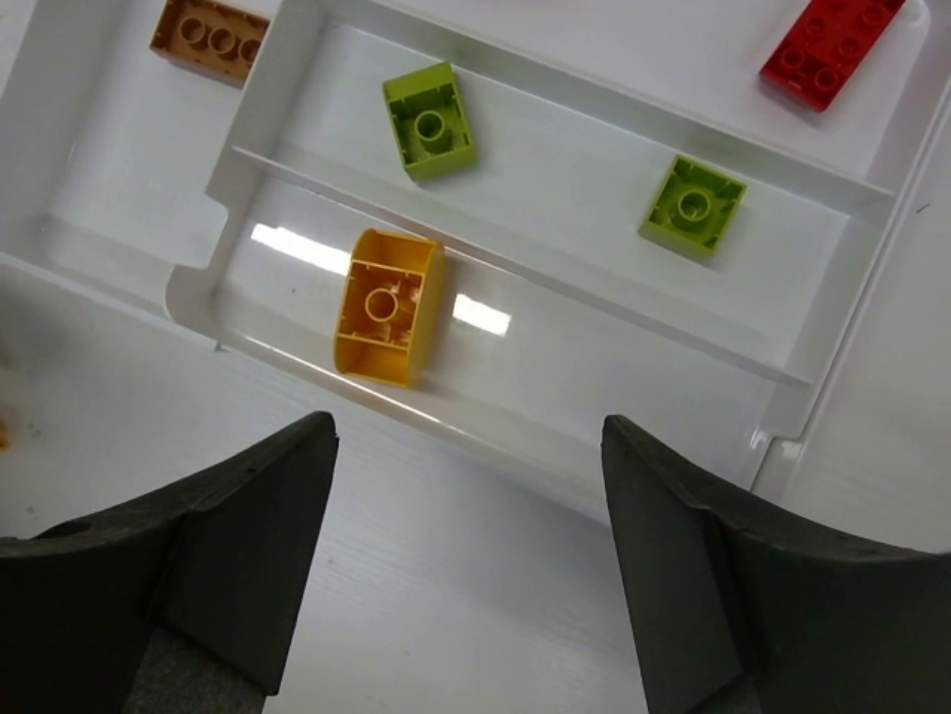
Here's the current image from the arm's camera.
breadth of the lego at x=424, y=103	0.032 m
